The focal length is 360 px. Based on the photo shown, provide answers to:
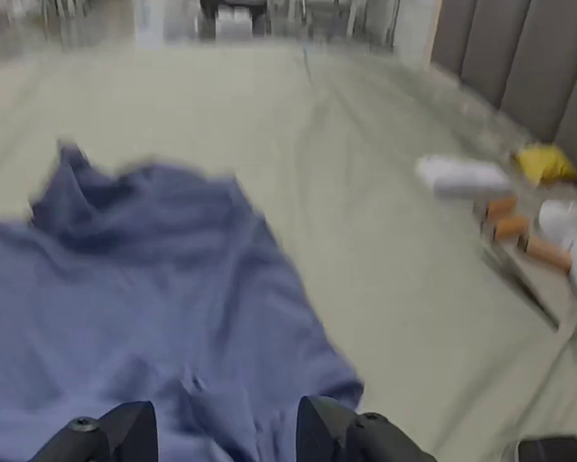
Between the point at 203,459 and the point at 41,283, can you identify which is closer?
the point at 203,459

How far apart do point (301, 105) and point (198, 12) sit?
4278mm

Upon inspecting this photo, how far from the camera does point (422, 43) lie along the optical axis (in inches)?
93.31

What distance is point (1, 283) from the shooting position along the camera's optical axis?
0.222m

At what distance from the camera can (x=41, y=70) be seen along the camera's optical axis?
2.014 ft

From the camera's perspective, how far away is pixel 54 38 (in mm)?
3069

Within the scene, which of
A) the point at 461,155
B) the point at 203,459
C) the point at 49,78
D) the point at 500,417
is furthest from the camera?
the point at 49,78

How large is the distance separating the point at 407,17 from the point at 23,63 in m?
2.899

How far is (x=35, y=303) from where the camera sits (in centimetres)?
21.8

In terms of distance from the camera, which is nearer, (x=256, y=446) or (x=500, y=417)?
(x=256, y=446)

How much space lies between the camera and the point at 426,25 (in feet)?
7.477

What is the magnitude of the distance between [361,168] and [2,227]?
0.387 metres

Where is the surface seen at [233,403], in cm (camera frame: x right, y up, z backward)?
(-3.0, -10.1, -19.0)

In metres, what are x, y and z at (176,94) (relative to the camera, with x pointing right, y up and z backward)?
(-0.170, 0.218, -0.519)

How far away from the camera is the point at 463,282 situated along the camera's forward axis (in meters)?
0.301

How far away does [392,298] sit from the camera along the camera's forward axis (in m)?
0.277

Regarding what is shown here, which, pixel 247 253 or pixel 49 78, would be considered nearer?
pixel 247 253

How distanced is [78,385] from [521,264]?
41.4cm

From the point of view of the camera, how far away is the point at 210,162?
38.2cm

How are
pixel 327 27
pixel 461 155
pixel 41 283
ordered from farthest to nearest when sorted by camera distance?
pixel 327 27 → pixel 461 155 → pixel 41 283

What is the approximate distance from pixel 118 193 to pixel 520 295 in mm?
382

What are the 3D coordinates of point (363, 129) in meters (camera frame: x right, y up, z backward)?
(0.108, 0.142, -0.489)

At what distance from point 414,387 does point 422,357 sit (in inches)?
1.03
